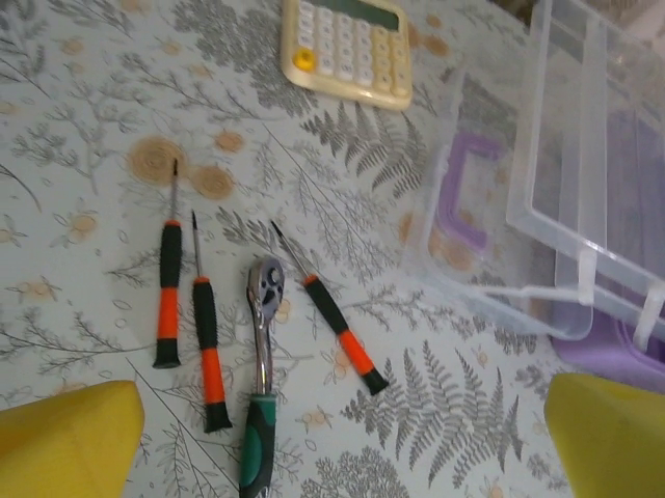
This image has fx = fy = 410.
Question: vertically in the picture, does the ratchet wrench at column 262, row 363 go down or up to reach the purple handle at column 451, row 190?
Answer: Up

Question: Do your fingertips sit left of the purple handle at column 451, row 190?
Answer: Yes

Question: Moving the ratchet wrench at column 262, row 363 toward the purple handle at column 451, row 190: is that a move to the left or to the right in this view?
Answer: Right

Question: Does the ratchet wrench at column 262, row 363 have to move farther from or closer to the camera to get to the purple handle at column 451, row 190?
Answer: Farther

